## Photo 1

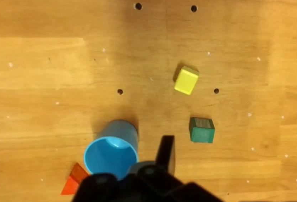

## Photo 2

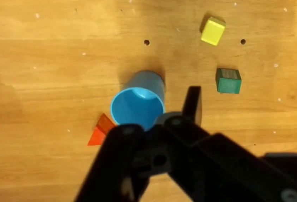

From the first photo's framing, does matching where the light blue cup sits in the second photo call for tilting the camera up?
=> no
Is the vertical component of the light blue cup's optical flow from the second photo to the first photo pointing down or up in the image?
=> down
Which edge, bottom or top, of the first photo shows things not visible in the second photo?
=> top
